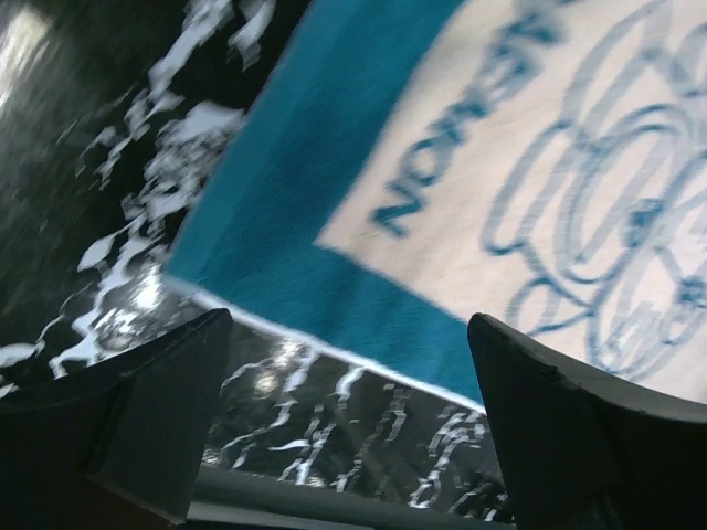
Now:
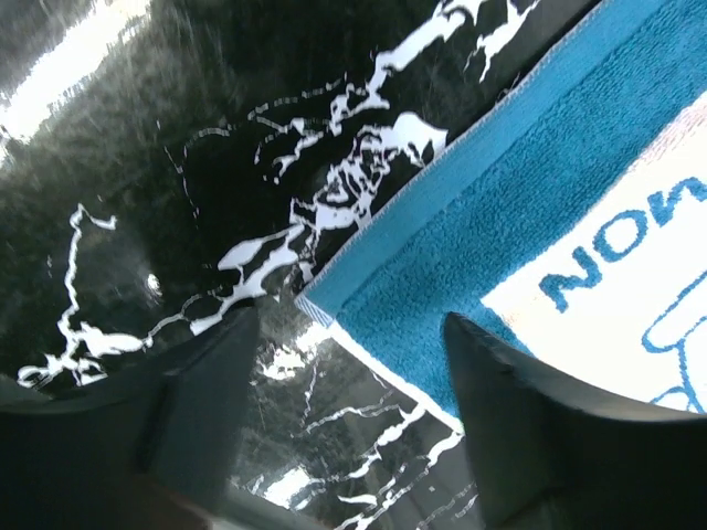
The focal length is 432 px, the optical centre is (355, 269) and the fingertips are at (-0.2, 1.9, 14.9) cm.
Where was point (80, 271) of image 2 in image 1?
out of view
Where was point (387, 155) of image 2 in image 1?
[194, 142]
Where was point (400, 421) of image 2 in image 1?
[299, 365]
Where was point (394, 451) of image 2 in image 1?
[305, 393]
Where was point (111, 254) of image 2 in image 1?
out of view
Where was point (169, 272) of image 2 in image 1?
[37, 281]
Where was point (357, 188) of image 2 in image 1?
[177, 176]
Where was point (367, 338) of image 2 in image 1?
[234, 297]
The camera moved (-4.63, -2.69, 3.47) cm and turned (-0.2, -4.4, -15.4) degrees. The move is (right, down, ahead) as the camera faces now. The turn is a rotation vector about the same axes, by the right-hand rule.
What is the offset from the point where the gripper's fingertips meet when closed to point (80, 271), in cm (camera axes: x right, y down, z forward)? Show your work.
Same point in image 1: out of view, so can't triangulate
Depth by eye: about 12.9 cm
Right of the camera = (x - centre x) * depth / focal length = (80 - 355) * 12.9 / 432 = -8.2 cm
Down from the camera = (y - centre y) * depth / focal length = (271 - 269) * 12.9 / 432 = 0.1 cm
Offset = (right, down, depth) - fingertips = (-8.2, 0.1, 12.9) - (-0.2, 1.9, 14.9) = (-8.0, -1.8, -2.0) cm
Is that point where the fingertips would close? no
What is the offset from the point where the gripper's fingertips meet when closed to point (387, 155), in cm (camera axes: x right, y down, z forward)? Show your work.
Same point in image 1: (194, 142)
Lens distortion: small
Without the rotation = (194, 142) rotated by (0.2, 4.4, 15.4) degrees = (269, 110)
Parallax in x = 269 - 387 = -118 px
Pixels from centre = 269 - 355 = -86 px
Depth = (focal length * move right - pixels from centre * move ahead) / parallax = (432 * (-4.63) - (-86) * 3.47) / (-118) = (-2000.16 - (-298.42)) / (-118) = -1701.74 / (-118) = 14.4 cm
Right of the camera = (x - centre x) * depth / focal length = (387 - 355) * 14.4 / 432 = 1.1 cm
Down from the camera = (y - centre y) * depth / focal length = (155 - 269) * 14.4 / 432 = -3.8 cm
Offset = (right, down, depth) - fingertips = (1.1, -3.8, 14.4) - (-0.2, 1.9, 14.9) = (1.3, -5.7, -0.5) cm
Is that point where the fingertips would close? no
